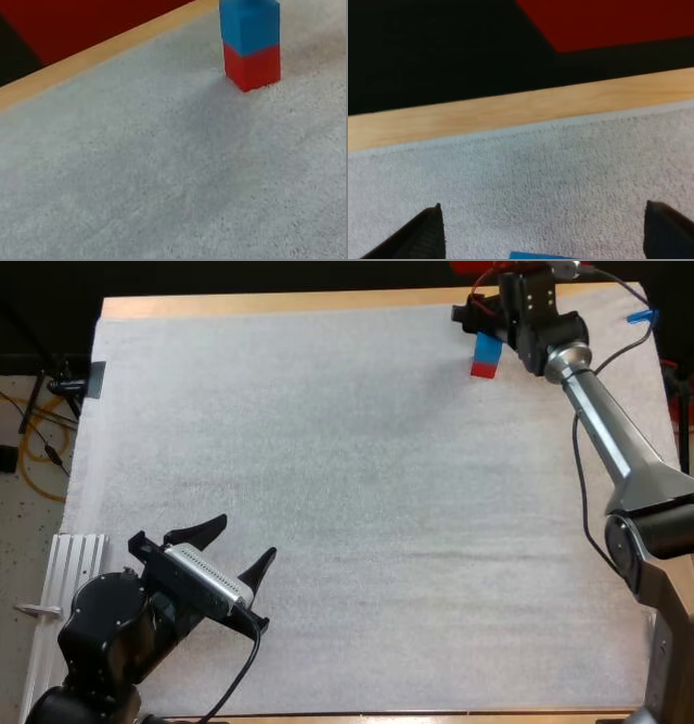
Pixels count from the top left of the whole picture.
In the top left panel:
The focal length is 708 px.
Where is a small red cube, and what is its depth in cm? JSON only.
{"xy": [252, 67], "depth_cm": 61.5}
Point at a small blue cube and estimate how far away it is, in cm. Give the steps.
Location: (250, 19)
Opposite edges: (220, 21), (278, 21)
Size in the image = 278 - 220 = 58 px
Actual size ~ 5.0 cm
Depth = focal length * actual size / size in the image = 708 * 5.0 / 58 = 61.0 cm
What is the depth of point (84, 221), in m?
0.532
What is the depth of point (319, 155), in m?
0.554
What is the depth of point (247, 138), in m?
0.581
